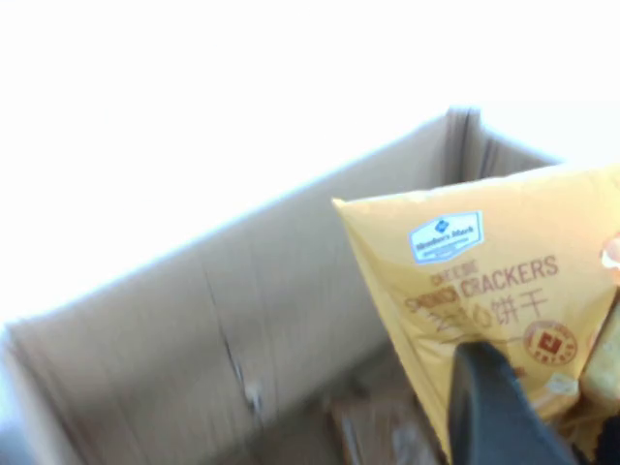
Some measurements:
the point at 449,158 vs the packet @ 484,272 nearer camera:
The packet @ 484,272.
the point at 512,392 camera distance:
8.9cm.
range the packet @ 484,272 to the point at 550,241:
1.3cm.
far object the point at 604,411 vs the point at 107,347:
The point at 107,347.
the point at 568,382/the point at 224,365 closer to camera:
The point at 568,382.
the point at 550,241 observed depth:
10.6cm.
point-to-point distance the point at 107,347–the point at 604,411:
21.1cm.
3D distance between the point at 512,392 and the point at 568,382:
2.3cm.
